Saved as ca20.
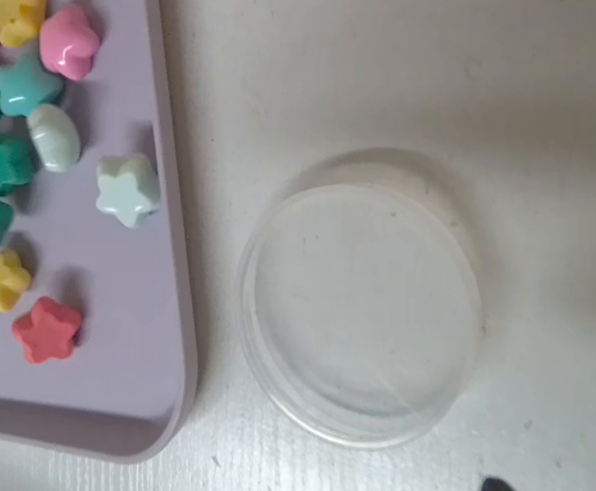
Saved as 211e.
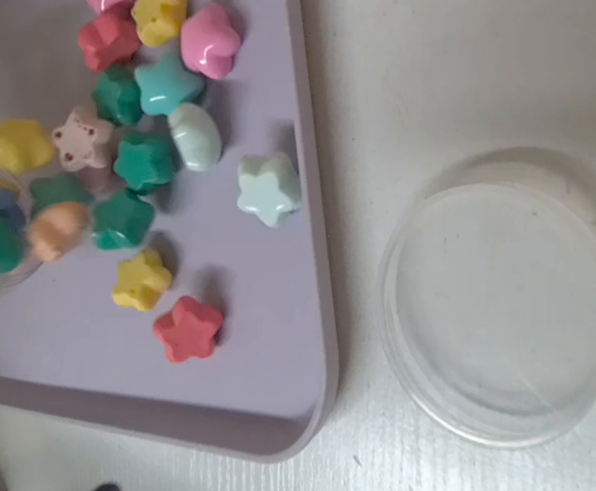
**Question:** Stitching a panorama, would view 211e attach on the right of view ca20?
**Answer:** No.

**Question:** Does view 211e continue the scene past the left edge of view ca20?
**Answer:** Yes.

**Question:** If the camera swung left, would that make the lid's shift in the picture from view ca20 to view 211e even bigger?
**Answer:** Yes.

